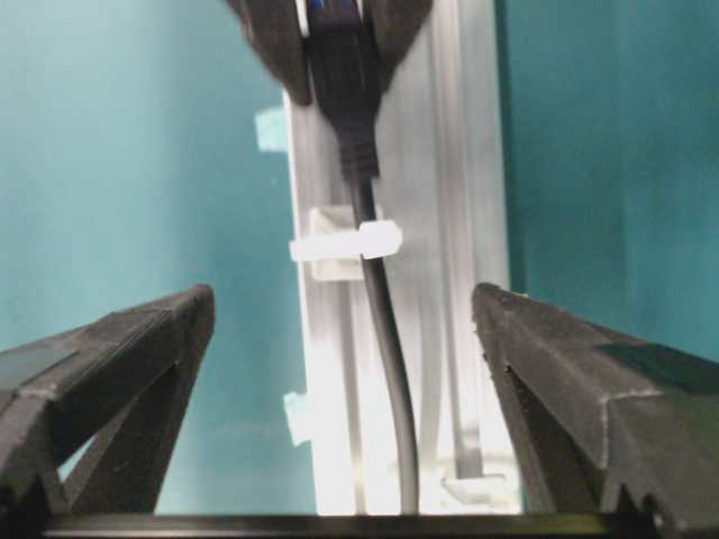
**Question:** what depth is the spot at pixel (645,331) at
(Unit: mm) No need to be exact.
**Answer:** Around 236 millimeters.

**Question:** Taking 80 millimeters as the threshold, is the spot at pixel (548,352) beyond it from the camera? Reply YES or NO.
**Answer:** YES

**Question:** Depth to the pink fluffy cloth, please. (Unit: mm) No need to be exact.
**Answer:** The camera can't see the pink fluffy cloth from here.

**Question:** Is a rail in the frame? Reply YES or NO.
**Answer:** YES

